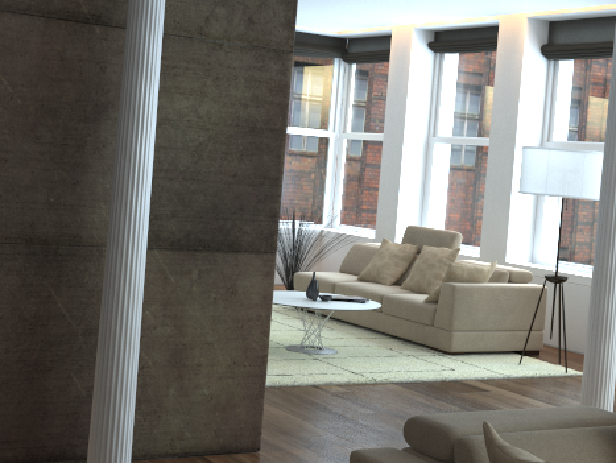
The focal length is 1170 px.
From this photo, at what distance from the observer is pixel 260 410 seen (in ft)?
19.3

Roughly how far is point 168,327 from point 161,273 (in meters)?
0.26

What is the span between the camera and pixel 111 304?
5.15m

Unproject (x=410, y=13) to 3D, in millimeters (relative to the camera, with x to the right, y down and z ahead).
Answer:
(1011, -2137, 11374)

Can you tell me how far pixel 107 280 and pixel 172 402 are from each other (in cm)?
81

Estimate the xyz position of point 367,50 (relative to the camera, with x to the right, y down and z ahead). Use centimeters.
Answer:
(70, -214, 1376)

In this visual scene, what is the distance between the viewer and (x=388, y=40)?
13382 mm

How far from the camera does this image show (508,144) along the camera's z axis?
36.3ft

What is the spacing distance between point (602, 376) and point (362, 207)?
7306 millimetres

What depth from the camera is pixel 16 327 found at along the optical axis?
5.23 m

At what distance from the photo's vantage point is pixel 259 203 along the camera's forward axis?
5778mm

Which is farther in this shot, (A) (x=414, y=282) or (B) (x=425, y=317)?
(A) (x=414, y=282)

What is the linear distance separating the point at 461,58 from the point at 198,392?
7.44m

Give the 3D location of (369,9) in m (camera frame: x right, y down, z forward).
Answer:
(0.61, -2.17, 11.35)

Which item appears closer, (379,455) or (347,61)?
(379,455)

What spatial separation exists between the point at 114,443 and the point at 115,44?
178 cm

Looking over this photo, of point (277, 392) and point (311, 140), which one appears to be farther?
point (311, 140)

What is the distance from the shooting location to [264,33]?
5703 mm

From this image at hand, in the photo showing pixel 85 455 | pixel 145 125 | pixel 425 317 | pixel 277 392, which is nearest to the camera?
pixel 145 125

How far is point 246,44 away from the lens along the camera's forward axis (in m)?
5.66

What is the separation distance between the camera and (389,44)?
13356 mm

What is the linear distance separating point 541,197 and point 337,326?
2373 millimetres

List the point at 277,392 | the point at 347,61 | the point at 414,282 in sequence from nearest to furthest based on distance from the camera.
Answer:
the point at 277,392, the point at 414,282, the point at 347,61
